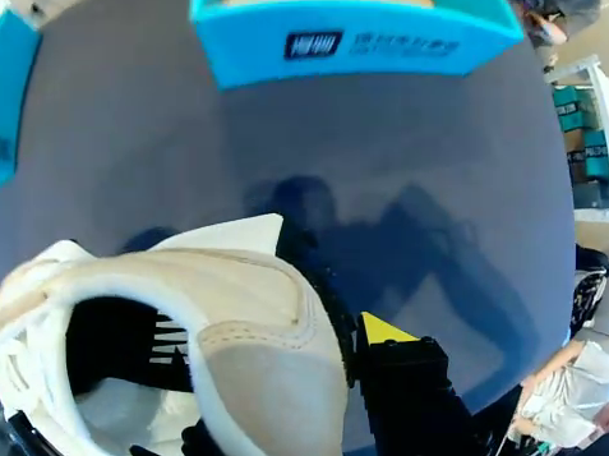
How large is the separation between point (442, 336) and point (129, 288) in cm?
39.8

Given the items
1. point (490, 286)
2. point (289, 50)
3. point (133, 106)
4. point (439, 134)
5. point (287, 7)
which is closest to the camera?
point (287, 7)

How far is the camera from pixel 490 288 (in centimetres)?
34.8

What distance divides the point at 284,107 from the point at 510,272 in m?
0.435

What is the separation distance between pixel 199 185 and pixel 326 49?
0.668 feet

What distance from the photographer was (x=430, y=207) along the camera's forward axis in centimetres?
32.5

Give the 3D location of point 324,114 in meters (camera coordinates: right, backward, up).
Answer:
(0.022, -0.302, 0.136)

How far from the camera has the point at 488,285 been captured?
346 mm

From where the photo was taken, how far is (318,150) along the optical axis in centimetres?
30.4

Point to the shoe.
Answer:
[217,335]

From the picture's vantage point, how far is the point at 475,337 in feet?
1.146

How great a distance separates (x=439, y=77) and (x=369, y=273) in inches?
12.04

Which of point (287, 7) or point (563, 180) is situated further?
point (563, 180)

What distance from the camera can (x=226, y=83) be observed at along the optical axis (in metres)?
0.276

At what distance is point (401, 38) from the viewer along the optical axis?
221 millimetres

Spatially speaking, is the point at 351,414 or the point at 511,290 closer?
the point at 351,414

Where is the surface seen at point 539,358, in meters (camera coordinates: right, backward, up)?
(0.527, -0.386, -0.317)

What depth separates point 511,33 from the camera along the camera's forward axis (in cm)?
18.4
